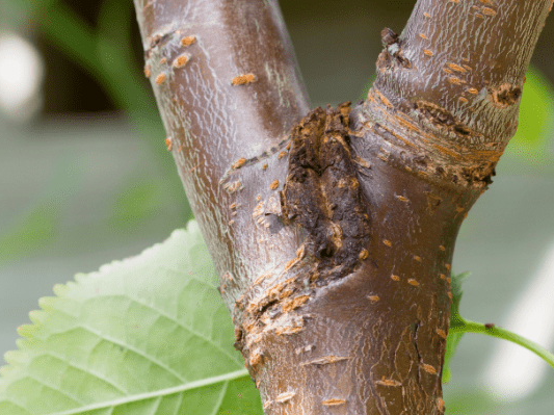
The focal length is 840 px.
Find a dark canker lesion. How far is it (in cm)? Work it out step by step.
Position in the image: (326, 191)
Endpoints: (316, 108), (337, 275)
Size in the image = √((337 − 316)² + (275 − 108)²) = 168 px
Physical size ≈ 2.4 cm
Depth = focal length × physical size / size in the image = 840 × 2.4 / 168 = 12.0 cm
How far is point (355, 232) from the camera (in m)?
0.119
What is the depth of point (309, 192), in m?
0.120
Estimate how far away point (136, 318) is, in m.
0.156
